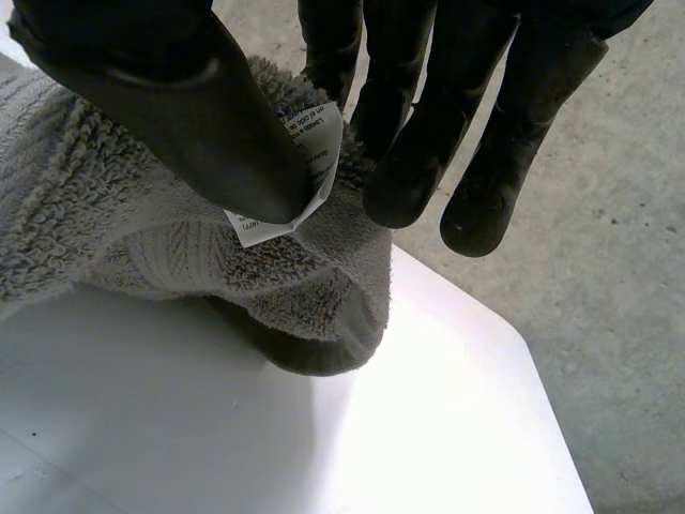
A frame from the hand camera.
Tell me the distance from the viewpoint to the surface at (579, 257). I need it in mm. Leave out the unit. 617
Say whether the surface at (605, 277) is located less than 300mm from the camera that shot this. nope
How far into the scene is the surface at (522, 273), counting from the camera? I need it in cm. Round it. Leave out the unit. 64
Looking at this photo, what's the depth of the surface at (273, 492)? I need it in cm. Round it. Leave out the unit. 20
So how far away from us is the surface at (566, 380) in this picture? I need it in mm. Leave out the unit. 678
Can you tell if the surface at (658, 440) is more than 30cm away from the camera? yep
